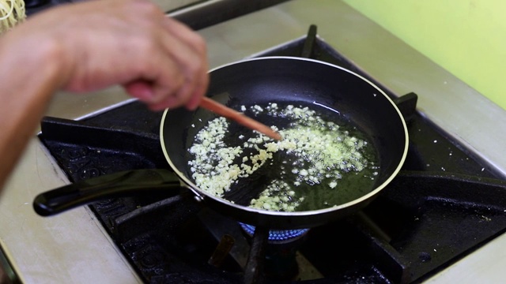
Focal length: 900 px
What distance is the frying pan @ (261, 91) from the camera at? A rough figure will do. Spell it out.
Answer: one hundred twelve centimetres
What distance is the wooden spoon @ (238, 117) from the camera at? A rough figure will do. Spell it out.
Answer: ninety centimetres
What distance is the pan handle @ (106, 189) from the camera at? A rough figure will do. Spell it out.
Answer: eighty-four centimetres
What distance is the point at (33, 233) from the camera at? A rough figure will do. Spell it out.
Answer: ninety-three centimetres
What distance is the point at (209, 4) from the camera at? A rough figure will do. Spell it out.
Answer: one hundred twenty-three centimetres
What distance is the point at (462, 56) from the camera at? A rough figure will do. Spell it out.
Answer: one hundred fourteen centimetres
